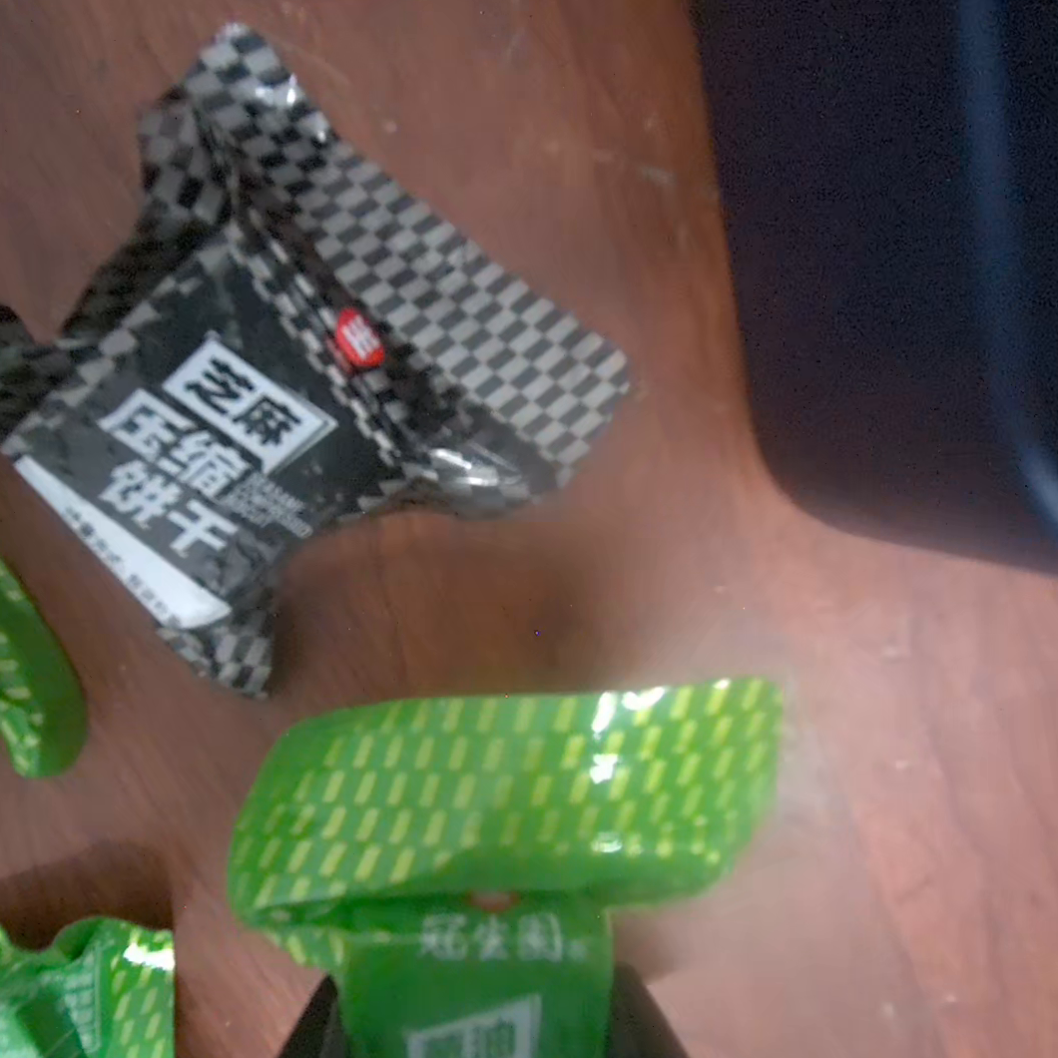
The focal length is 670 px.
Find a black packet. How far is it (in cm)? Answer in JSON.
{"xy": [300, 366], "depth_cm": 8.1}
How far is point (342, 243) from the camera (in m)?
0.091
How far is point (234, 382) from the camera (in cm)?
8.1
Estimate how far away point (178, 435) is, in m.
0.082
